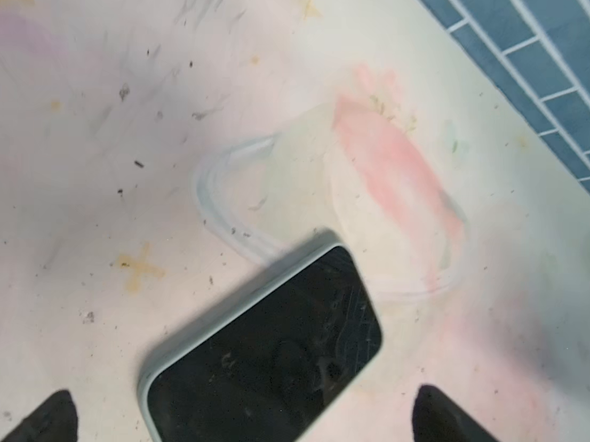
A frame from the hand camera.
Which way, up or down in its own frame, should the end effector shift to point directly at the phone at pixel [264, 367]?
In the gripper frame, the vertical direction toward the phone at pixel [264, 367] is down.
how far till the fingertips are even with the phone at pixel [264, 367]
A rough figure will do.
To be level with the phone at pixel [264, 367], the gripper must still advance 7 cm.
